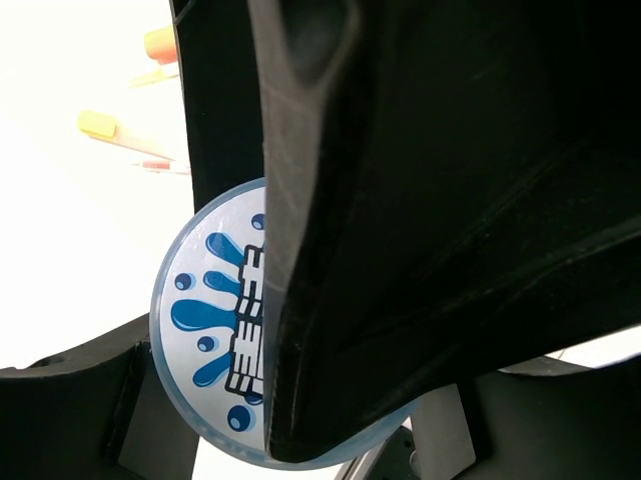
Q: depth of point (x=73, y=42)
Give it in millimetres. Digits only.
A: 371
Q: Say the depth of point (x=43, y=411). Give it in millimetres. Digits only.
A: 52
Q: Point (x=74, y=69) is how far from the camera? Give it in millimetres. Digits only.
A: 373
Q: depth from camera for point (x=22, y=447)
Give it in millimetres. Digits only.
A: 53
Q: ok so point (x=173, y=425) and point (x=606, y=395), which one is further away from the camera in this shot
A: point (x=173, y=425)
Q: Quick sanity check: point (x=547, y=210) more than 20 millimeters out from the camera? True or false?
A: true
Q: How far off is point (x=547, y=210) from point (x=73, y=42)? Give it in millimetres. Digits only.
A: 462
